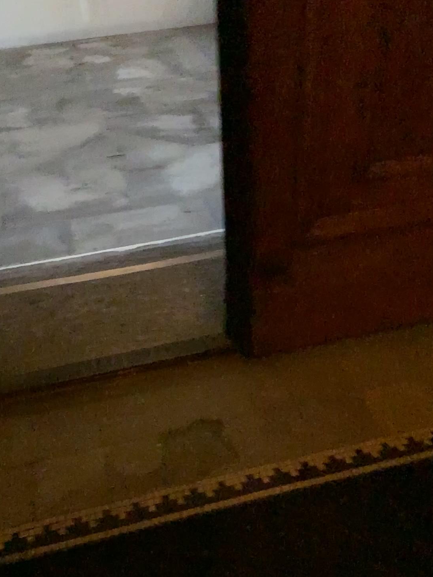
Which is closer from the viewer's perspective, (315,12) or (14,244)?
(315,12)

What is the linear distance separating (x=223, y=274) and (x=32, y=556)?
1113mm

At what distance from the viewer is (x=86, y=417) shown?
1.94 meters

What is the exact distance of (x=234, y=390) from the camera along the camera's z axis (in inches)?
79.5

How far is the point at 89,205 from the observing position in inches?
189

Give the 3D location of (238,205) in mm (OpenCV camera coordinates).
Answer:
(63, -242, 1853)

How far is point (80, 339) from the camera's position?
7.23 ft

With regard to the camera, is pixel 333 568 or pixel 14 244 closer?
pixel 333 568

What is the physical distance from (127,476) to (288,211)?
0.88 metres

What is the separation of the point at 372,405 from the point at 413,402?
129 millimetres

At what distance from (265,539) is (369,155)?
108 cm

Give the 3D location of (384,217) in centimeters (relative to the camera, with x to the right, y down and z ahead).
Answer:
(51, -22, 195)

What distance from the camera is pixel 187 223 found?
4.39m

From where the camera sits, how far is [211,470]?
5.77 feet

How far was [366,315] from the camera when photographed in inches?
84.0

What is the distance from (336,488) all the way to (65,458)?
770mm

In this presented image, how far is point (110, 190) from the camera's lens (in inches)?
197

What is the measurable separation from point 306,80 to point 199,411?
101cm

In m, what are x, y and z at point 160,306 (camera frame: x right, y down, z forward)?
(-0.21, 0.07, 2.36)

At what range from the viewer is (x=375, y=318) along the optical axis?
2.15 meters

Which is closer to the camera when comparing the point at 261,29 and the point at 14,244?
the point at 261,29
